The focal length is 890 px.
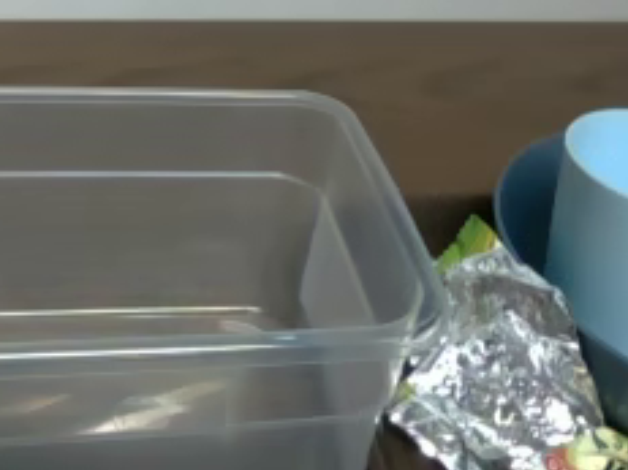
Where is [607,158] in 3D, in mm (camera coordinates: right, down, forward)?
(112, -30, 351)

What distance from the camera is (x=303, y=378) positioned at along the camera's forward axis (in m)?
0.23

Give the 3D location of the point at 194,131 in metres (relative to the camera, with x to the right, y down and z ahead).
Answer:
(-0.044, -0.037, 0.314)

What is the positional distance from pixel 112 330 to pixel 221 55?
0.27 m

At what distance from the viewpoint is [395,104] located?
53.8 centimetres

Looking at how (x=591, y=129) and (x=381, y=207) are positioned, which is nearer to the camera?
(x=381, y=207)

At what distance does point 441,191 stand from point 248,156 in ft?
0.55

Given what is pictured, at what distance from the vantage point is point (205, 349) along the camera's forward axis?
21.0 cm

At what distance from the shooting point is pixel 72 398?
214mm

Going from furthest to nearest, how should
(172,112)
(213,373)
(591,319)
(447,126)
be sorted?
1. (447,126)
2. (591,319)
3. (172,112)
4. (213,373)

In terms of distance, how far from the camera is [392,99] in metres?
0.54

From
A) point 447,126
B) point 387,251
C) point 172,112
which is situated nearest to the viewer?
point 387,251

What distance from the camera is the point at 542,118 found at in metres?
0.55

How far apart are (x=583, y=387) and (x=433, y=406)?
0.161 ft

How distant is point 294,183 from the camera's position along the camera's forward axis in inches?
12.99

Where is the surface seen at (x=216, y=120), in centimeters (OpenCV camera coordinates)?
(-3.6, -4.1, 31.3)

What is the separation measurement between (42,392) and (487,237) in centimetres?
17.5

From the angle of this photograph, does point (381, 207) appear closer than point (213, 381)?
No

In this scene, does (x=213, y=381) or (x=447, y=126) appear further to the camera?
(x=447, y=126)

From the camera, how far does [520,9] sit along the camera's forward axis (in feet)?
2.19

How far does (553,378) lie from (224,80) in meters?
0.31

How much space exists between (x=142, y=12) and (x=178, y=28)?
28 millimetres

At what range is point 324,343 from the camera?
21.7cm
